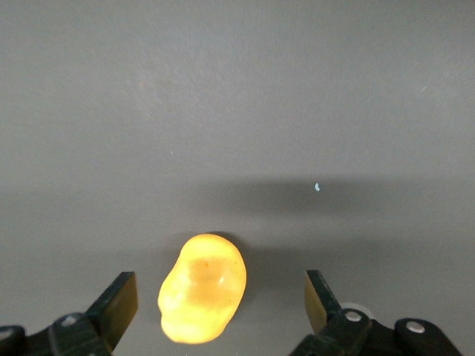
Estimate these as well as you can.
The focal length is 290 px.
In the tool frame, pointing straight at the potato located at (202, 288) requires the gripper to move down.
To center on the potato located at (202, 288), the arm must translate left.
